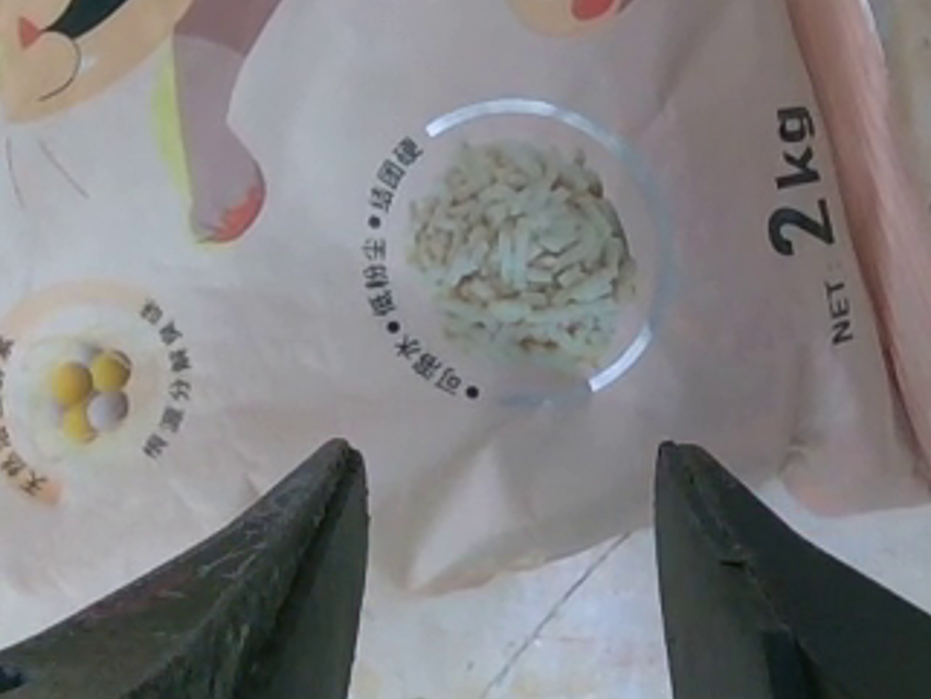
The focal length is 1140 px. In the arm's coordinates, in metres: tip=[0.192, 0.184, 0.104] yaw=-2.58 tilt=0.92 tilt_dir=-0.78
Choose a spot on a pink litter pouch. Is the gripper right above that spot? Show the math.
Pink litter pouch: pixel (198, 39)
Spot straight below the gripper: (586, 434)
Gap right in the image ~ -0.058 m
Gap up in the image ~ 0.062 m
Image right, in the arm's axes = (cos(yaw), sin(yaw)) = (cos(-2.58), sin(-2.58)) = (-0.846, -0.533)
Image up, in the arm's axes = (-sin(yaw), cos(yaw)) = (0.533, -0.846)
Move = gap right * image right + gap up * image up = -0.058 * (-0.846, -0.533) + 0.062 * (0.533, -0.846) = (0.082, -0.022) m
Target = tip + move = (0.192, 0.184) + (0.082, -0.022) = (0.274, 0.162) m
Distance to move = sqrt(0.082**2 + (-0.022)**2) = 0.085 m
Lined up (within 0.02 m)? 0.085 >= 0.02, so no
